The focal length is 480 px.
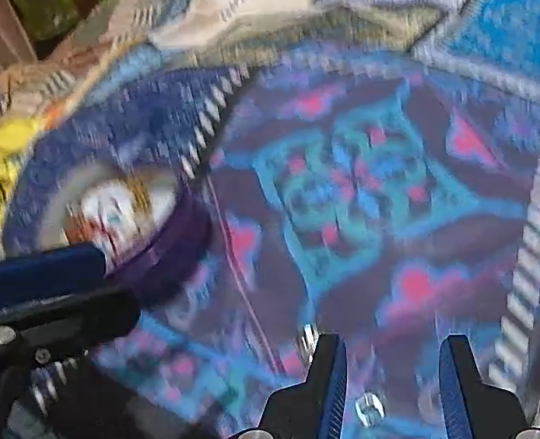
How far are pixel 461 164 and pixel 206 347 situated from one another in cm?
15.1

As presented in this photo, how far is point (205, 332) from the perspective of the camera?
0.743 ft

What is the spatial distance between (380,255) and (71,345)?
132 mm

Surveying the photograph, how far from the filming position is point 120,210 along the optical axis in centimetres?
26.2

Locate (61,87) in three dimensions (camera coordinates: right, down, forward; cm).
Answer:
(-43.7, -26.2, 89.2)

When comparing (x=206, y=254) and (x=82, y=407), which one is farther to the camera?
(x=206, y=254)

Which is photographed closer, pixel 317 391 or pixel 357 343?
pixel 317 391

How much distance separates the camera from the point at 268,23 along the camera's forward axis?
481 mm

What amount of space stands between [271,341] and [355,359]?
40mm

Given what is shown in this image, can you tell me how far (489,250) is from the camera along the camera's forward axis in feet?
0.615

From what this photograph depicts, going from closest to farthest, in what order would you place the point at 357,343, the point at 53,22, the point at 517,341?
the point at 517,341 → the point at 357,343 → the point at 53,22

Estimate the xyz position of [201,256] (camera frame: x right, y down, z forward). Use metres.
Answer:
(-0.037, 0.019, 0.253)

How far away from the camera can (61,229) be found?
25.9cm

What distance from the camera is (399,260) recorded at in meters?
0.201

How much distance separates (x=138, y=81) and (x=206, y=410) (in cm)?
25.8

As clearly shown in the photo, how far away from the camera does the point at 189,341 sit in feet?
0.737

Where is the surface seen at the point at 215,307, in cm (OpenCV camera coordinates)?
(-2.7, 4.2, 23.3)

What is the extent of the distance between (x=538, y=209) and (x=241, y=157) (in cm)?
15.8

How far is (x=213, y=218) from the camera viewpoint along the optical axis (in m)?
0.262

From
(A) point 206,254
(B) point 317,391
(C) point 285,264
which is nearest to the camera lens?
(B) point 317,391

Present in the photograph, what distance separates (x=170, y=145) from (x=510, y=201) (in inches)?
8.23

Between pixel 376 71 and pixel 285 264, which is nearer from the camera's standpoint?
pixel 285 264

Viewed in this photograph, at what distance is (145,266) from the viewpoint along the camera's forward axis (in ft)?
0.746
